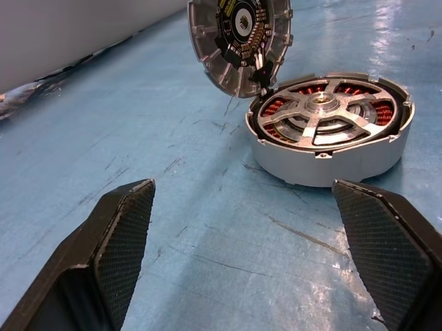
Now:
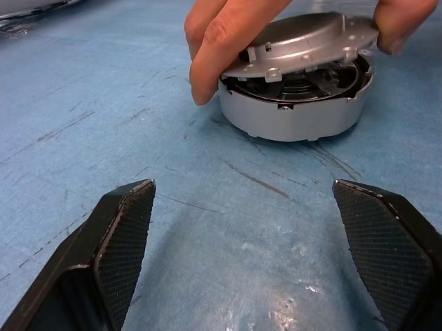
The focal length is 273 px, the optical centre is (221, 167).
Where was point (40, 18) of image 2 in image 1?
[71, 73]
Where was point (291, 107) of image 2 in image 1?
[330, 154]
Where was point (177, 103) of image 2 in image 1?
[207, 150]
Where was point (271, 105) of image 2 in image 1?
[307, 154]
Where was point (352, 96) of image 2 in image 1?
[395, 134]
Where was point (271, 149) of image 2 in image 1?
[312, 195]
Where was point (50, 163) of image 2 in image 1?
hidden
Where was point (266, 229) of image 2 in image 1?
[320, 293]
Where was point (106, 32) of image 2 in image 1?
[130, 80]
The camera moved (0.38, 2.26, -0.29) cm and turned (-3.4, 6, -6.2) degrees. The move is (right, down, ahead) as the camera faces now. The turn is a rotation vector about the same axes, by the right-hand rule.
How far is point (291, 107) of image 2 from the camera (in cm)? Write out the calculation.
In image 1: (330, 154)
Lens distortion: small
Corrected for the turn = (330, 154) rotated by (3.4, -6, 6.2) degrees = (300, 148)
Parallax in y = 148 - 107 = 41 px
Pixels from centre = 148 - 167 = -19 px
Depth = (focal length × move down - pixels from centre × move ahead) / parallax = (273 × 2.26 - (-19) × (-0.29)) / 41 = (616.98 - 5.51) / 41 = 611.47 / 41 = 14.9 cm
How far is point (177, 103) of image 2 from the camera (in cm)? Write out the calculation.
In image 1: (207, 150)
Lens distortion: small
Corrected for the turn = (207, 150) rotated by (3.4, -6, 6.2) degrees = (181, 130)
Parallax in y = 130 - 103 = 27 px
Pixels from centre = 130 - 167 = -37 px
Depth = (focal length × move down - pixels from centre × move ahead) / parallax = (273 × 2.26 - (-37) × (-0.29)) / 27 = (616.98 - 10.73) / 27 = 606.25 / 27 = 22.5 cm
